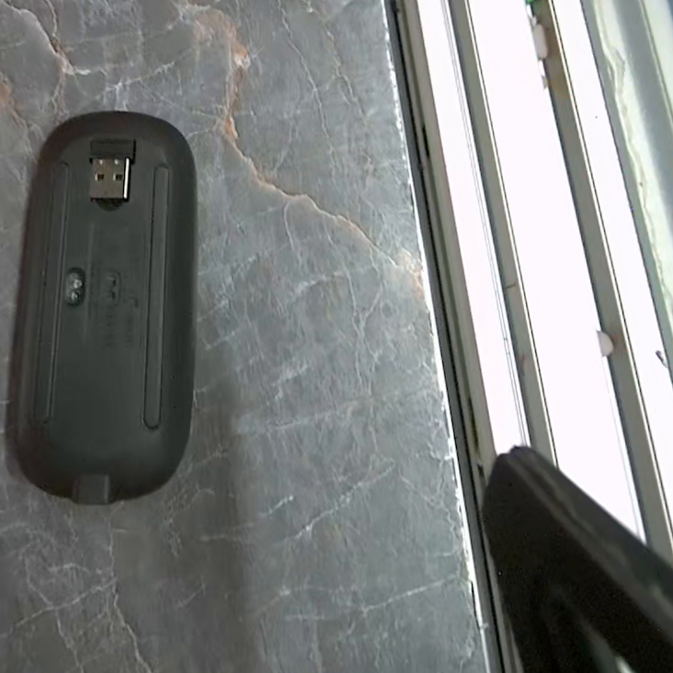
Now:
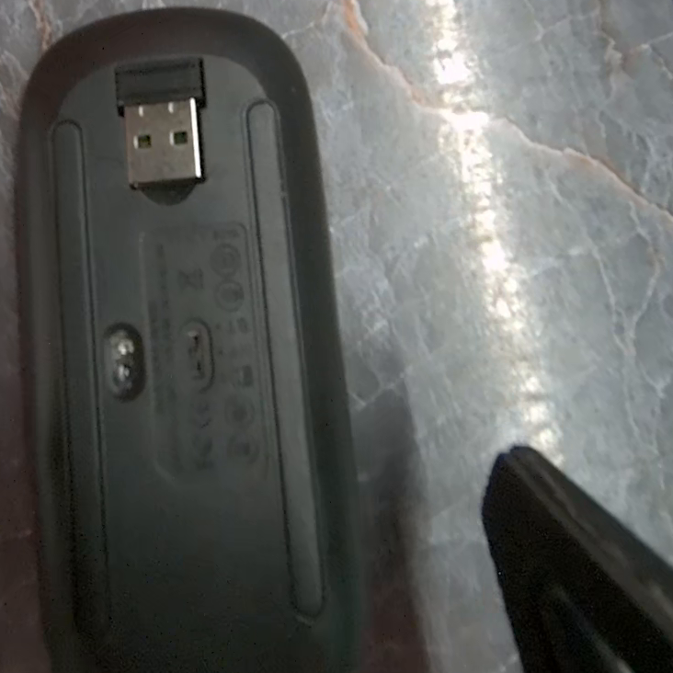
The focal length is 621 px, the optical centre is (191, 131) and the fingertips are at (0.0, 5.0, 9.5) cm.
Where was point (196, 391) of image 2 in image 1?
[109, 307]
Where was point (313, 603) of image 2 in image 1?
[154, 421]
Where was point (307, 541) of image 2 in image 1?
[155, 389]
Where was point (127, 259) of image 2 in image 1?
[83, 236]
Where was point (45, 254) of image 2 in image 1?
[42, 229]
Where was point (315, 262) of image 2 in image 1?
[183, 251]
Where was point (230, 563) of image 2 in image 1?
[114, 395]
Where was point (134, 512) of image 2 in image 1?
[69, 363]
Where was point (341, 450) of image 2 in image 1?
[181, 350]
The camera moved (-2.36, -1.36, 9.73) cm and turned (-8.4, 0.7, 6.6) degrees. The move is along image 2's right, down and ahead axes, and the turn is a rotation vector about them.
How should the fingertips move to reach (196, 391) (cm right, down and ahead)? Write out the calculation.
Match in image 1: (109, 307)
Lens distortion: small
Corrected for the turn = (109, 307) rotated by (8.4, -0.7, -6.6) degrees = (119, 221)
Shift in y = 221 - 391 = -170 px
Pixels from centre = 221 - 131 = 90 px
Depth = (focal length · move down - pixels from centre · move ahead) / shift = (621 · (-1.36) - 90 · 9.73) / (-170) = (-844.56 - 875.7) / (-170) = -1720.26 / (-170) = 10.1 cm
Right of the camera ≈ 0.1 cm
Down from the camera ≈ 4.0 cm
Offset = (right, down, depth) - fingertips = (0.1, 4.0, 10.1) - (0.0, 5.0, 9.5) = (0.1, -1.0, 0.6) cm
Between the fingers? maybe
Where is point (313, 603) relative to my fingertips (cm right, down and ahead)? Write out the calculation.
Match in image 1: (154, 421)
Lens distortion: small
Corrected for the turn = (154, 421) rotated by (8.4, -0.7, -6.6) degrees = (175, 319)
Shift in y = 319 - 603 = -284 px
Pixels from centre = 319 - 131 = 188 px
Depth = (focal length · move down - pixels from centre · move ahead) / shift = (621 · (-1.36) - 188 · 9.73) / (-284) = (-844.56 - 1829.24) / (-284) = -2673.8 / (-284) = 9.4 cm
Right of the camera ≈ 1.9 cm
Down from the camera ≈ 6.7 cm
Offset = (right, down, depth) - fingertips = (1.9, 6.7, 9.4) - (0.0, 5.0, 9.5) = (1.9, 1.7, -0.1) cm
Between the fingers? maybe
